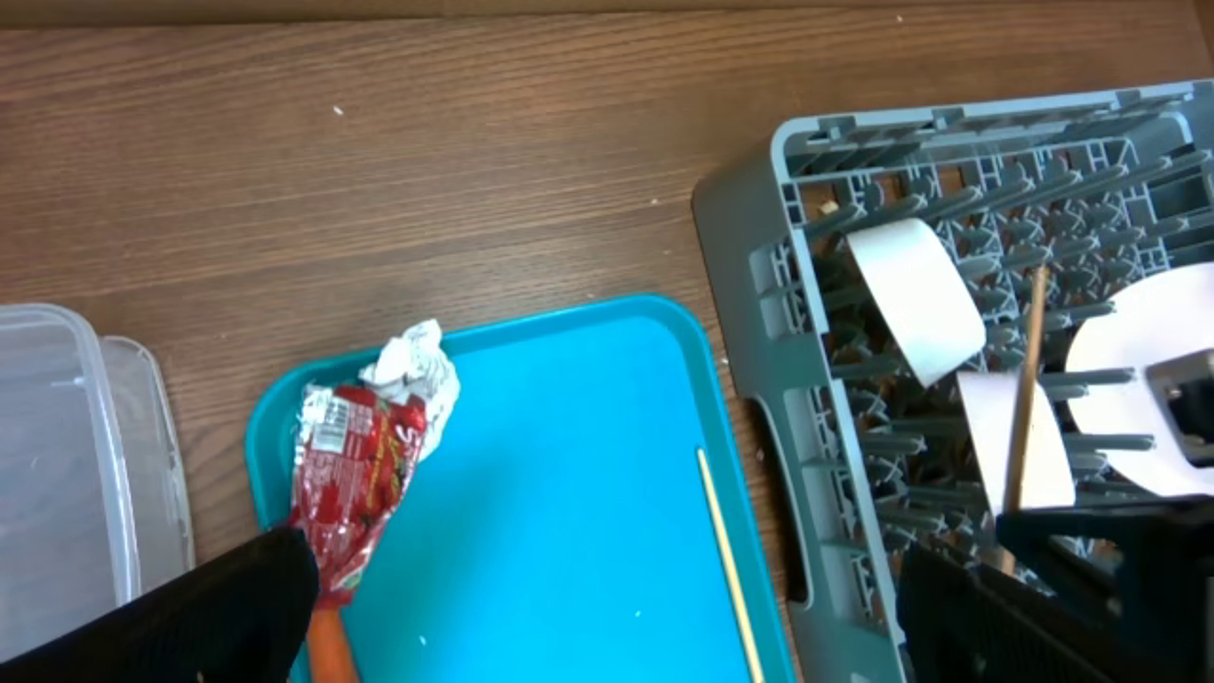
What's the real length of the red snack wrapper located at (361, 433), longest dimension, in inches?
4.9 in
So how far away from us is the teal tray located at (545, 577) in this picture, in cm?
40.4 cm
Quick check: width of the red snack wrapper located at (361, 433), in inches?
2.3 in
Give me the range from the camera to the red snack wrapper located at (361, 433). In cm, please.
35.3 cm
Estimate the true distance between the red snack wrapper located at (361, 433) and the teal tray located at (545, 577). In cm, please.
15.2 cm
